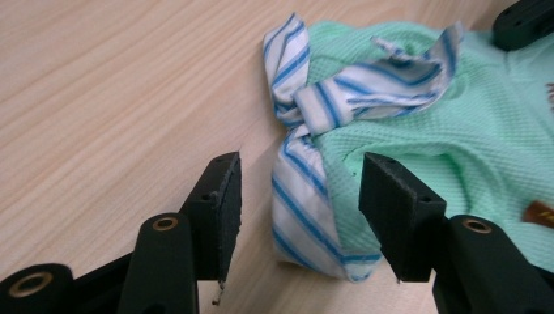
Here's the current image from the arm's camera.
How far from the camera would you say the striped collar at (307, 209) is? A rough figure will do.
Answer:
101 millimetres
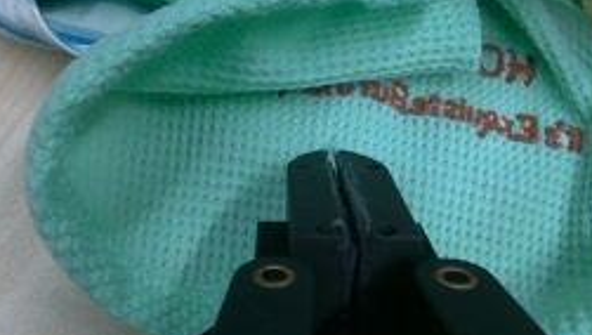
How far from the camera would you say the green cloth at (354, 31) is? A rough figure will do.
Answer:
96 millimetres
